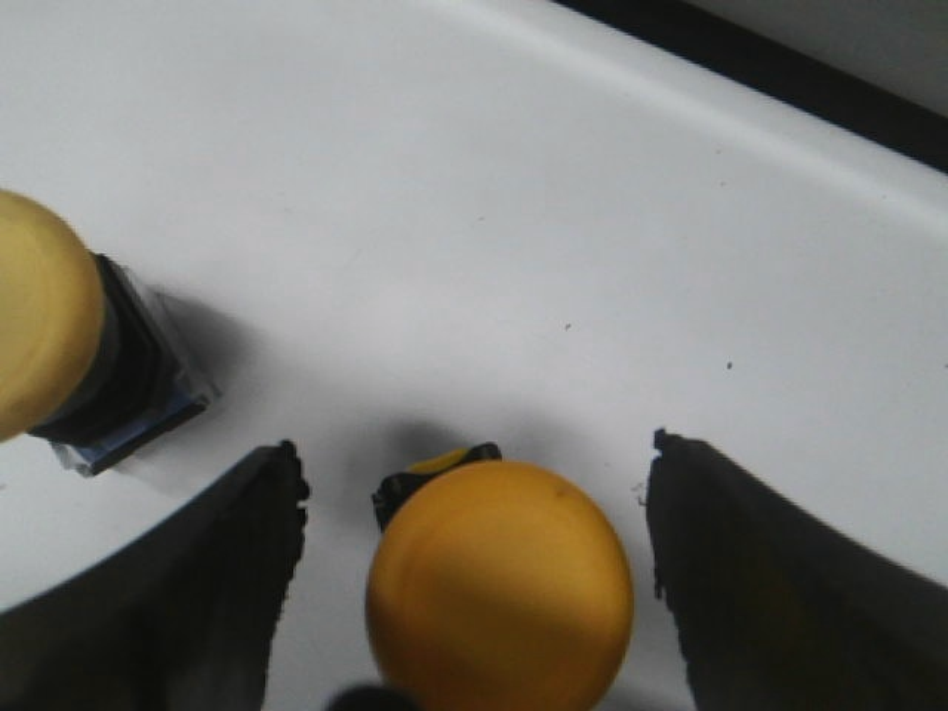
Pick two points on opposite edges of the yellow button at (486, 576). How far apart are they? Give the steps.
Actual size: about 3.8 cm
Endpoints: (369, 576), (631, 576)
Apparent size = 631 - 369 = 262 px
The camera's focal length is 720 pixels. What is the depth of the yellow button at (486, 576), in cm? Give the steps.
Distance from the camera = focal length * actual size / apparent size = 720 * 3.8 / 262 = 10.4 cm
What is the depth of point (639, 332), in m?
0.19
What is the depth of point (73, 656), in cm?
6.3
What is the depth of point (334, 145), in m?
0.19
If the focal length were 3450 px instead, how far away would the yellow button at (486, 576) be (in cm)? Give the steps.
Distance from the camera = focal length * actual size / apparent size = 3450 * 3.8 / 262 = 50.0 cm
